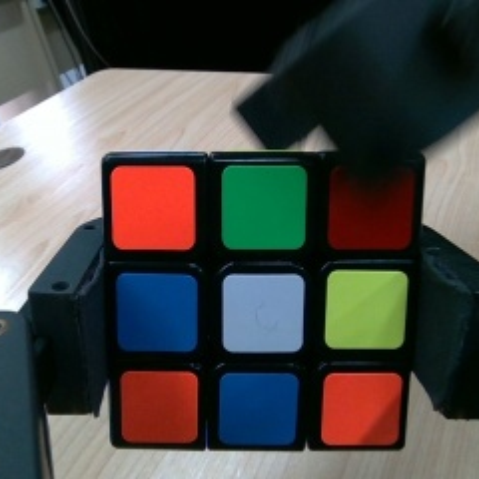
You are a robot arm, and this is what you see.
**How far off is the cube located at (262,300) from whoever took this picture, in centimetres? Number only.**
8.1

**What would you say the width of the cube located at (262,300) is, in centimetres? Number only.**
5.7

